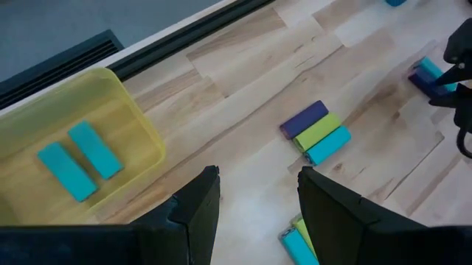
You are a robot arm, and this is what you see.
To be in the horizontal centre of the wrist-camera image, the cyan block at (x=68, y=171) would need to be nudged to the right.
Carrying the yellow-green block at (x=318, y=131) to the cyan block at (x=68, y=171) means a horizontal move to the left in the frame.
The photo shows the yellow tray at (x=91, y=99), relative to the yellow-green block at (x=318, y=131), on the left.
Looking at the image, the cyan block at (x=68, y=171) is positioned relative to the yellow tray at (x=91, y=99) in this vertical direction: down.
